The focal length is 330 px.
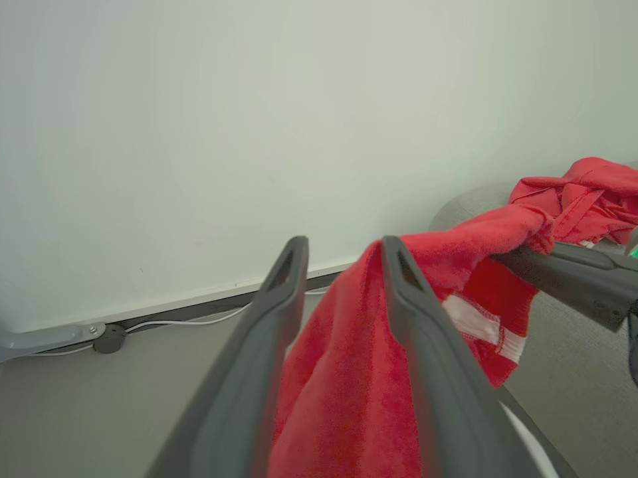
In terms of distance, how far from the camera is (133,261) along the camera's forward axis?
0.61 metres

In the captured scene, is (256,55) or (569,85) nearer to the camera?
(256,55)

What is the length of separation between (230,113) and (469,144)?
1.768ft

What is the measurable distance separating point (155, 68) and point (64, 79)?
0.12 metres

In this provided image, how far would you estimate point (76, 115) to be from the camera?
0.46m

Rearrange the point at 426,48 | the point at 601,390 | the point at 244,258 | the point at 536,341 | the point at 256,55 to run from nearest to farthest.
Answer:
the point at 601,390 → the point at 536,341 → the point at 256,55 → the point at 426,48 → the point at 244,258

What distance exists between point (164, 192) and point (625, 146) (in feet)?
4.36

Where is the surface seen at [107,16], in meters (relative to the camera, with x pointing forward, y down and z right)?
(0.408, -0.289, -0.275)

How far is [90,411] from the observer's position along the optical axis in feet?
1.83

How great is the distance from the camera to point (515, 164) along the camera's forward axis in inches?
32.36

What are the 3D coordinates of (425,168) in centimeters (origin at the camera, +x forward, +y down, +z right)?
(73.0, -16.3, 24.6)

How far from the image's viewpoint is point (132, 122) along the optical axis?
0.49 meters

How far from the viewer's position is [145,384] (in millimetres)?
600

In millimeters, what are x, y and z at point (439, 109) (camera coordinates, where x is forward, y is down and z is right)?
(655, -272, 252)

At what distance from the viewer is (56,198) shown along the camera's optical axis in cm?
50.6

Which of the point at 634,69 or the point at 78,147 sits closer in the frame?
the point at 78,147

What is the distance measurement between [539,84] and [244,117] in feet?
2.19

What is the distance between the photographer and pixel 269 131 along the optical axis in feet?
1.86

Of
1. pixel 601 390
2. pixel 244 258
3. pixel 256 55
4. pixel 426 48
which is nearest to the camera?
pixel 601 390

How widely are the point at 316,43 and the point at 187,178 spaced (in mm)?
311

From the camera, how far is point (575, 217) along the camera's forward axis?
0.39m

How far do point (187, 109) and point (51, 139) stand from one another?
0.19 meters

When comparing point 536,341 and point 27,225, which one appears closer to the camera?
point 536,341
